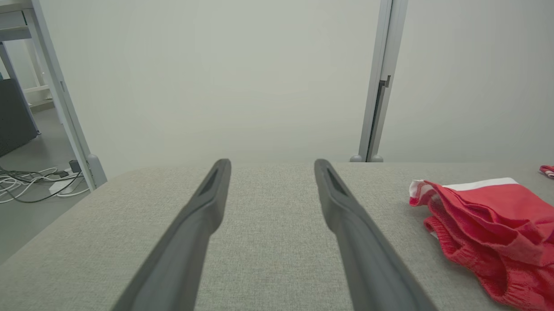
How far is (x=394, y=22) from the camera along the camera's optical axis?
1.891 feet

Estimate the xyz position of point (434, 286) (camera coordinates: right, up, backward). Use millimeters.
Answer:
(153, -128, -209)

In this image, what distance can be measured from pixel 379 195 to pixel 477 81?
59.4 cm

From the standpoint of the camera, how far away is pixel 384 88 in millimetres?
657

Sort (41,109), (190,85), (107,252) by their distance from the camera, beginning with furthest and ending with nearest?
(41,109)
(190,85)
(107,252)

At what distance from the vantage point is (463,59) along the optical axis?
600 mm

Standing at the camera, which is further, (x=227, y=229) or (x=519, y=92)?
(x=519, y=92)

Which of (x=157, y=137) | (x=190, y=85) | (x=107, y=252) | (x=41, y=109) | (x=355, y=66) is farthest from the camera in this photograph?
(x=41, y=109)

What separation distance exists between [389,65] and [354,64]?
4.05 inches

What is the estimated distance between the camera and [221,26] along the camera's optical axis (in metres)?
0.61

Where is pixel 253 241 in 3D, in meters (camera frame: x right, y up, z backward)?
(-0.029, -0.104, -0.270)

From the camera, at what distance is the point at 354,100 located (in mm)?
675

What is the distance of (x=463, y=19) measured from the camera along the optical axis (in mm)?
556

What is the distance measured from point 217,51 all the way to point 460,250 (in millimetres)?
691

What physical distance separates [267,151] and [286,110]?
160 mm

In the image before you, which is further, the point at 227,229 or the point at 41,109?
the point at 41,109

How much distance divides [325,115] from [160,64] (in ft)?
1.78

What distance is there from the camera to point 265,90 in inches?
26.86

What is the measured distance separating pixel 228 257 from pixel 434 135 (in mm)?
754

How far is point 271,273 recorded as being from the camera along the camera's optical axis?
23.0 cm

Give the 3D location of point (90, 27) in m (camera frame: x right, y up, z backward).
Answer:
(-0.567, 0.389, -0.635)

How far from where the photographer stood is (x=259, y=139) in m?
0.76
